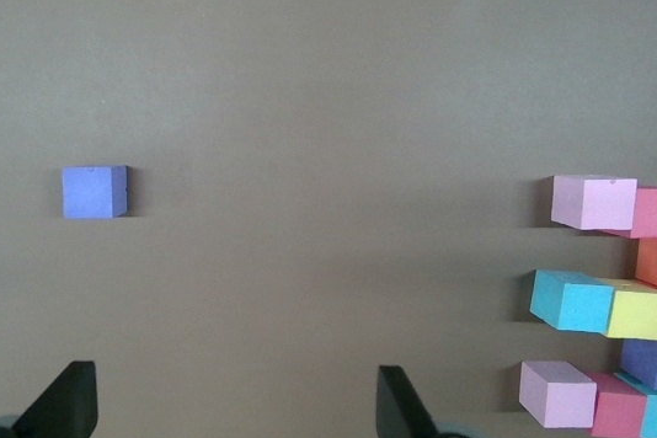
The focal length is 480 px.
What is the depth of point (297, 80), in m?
0.590
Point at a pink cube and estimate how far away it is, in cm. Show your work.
Position in the image: (620, 411)
Opposite edges: (611, 437), (618, 378)
Apparent size = √((618 - 611)² + (437 - 378)²) = 59 px
Physical size ≈ 7.4 cm
Depth = focal length × physical size / apparent size = 480 × 7.4 / 59 = 60.2 cm
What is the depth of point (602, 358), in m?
0.640
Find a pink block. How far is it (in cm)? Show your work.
Position in the image: (556, 393)
Opposite edges: (557, 361), (557, 427)
Apparent size = 427 - 361 = 66 px
Physical size ≈ 8.4 cm
Depth = focal length × physical size / apparent size = 480 × 8.4 / 66 = 61.1 cm
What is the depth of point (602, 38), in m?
0.580
